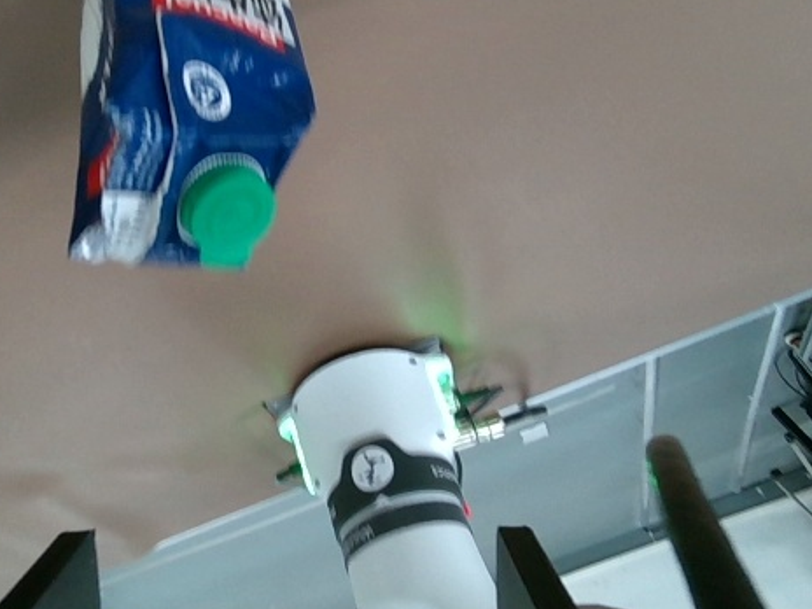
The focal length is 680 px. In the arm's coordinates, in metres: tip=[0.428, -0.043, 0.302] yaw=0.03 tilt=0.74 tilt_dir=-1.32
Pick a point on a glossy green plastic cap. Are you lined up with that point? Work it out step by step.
Glossy green plastic cap: at (226, 212)
Where the gripper would land, going straight down: (246, 247)
Offset right in the image ≈ -0.005 m
Offset up in the image ≈ 0.015 m
Image right, in the arm's axes = (cos(yaw), sin(yaw)) = (cos(0.03), sin(0.03)) = (1.000, 0.030)
Image up, in the arm's axes = (-sin(yaw), cos(yaw)) = (-0.030, 1.000)
Move = offset right × image right + offset up × image up = -0.005 × (1.000, 0.030) + 0.015 × (-0.030, 1.000) = (-0.005, 0.015) m
Target = tip + move = (0.428, -0.043) + (-0.005, 0.015) = (0.423, -0.028) m
Length of the move = √((-0.005)² + 0.015²) = 0.016 m
Lined up (within 0.02 m)? 0.016 < 0.02, so yes
